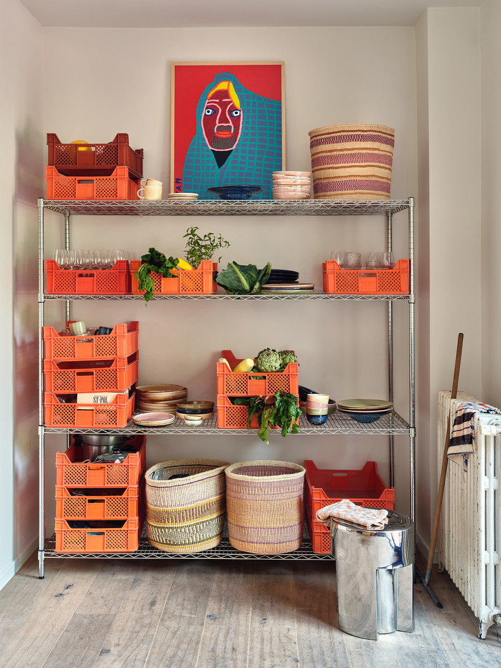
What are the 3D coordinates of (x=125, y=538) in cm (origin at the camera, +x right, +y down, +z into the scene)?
(-62, 101, 288)

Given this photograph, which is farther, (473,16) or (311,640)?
(473,16)

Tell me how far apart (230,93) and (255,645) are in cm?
276

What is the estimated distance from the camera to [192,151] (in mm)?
3256

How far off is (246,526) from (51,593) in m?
0.97

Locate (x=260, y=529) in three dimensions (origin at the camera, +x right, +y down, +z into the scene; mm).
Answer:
(47, 956, 2840)

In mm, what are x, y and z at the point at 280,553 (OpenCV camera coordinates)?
(147, 1074, 2842)

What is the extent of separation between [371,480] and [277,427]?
0.82 m

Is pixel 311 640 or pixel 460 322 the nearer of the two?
pixel 311 640

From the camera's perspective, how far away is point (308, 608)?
2.61 metres

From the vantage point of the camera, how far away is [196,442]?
3.37 metres

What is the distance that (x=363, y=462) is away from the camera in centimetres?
337

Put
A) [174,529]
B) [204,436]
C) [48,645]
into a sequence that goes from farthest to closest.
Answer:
[204,436] > [174,529] > [48,645]

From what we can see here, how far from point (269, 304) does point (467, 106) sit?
148 cm

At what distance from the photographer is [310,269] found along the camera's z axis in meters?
3.32

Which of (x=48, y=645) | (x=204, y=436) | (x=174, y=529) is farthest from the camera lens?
(x=204, y=436)

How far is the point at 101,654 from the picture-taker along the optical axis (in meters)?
2.26

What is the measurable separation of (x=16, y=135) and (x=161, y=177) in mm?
771

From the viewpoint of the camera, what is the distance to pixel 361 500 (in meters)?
2.89

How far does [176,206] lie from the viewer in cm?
292

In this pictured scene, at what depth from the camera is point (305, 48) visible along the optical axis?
3.27m

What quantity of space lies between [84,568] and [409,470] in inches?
70.1
